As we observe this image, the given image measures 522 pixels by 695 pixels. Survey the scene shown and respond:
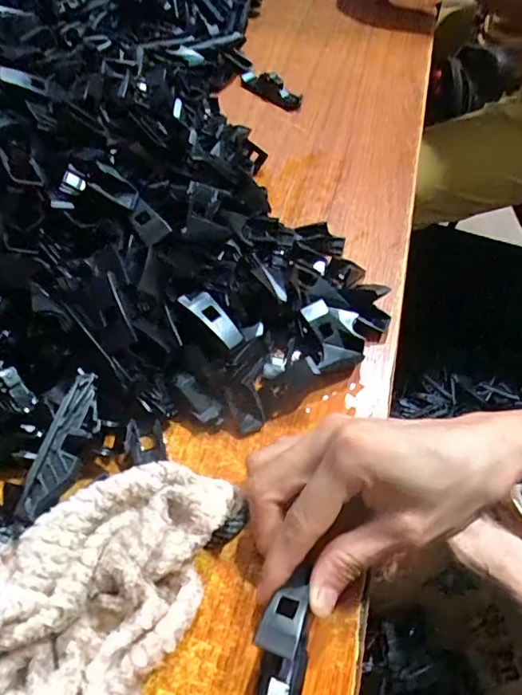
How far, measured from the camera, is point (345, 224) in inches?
15.55

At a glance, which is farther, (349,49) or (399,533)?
(349,49)

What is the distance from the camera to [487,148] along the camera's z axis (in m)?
0.652

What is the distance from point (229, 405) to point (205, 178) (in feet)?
0.539

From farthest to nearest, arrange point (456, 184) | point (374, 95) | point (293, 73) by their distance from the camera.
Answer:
point (456, 184) → point (293, 73) → point (374, 95)

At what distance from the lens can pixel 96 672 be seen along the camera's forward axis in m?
0.204

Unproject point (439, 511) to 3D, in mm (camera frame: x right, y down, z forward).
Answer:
(74, 68, 211)

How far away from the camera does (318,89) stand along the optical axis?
1.715 feet

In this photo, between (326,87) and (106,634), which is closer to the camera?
(106,634)

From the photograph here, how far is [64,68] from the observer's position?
0.358 m

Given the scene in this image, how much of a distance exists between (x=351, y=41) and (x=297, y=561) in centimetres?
60.0

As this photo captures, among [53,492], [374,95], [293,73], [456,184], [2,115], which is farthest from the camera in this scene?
[456,184]

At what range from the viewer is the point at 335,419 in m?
0.230

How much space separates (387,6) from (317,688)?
70.8 centimetres

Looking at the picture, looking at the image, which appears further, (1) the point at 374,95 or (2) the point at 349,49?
(2) the point at 349,49

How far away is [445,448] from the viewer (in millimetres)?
216

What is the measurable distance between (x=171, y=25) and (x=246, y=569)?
587mm

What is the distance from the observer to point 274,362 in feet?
1.032

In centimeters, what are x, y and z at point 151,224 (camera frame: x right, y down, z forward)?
(-6.4, -7.2, 29.5)

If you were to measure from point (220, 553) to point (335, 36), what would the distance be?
0.605 meters

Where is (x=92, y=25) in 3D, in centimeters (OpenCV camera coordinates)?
(-19.4, -37.3, 58.5)

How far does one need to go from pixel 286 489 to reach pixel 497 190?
61.9 cm

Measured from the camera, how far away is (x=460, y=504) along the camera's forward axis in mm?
212
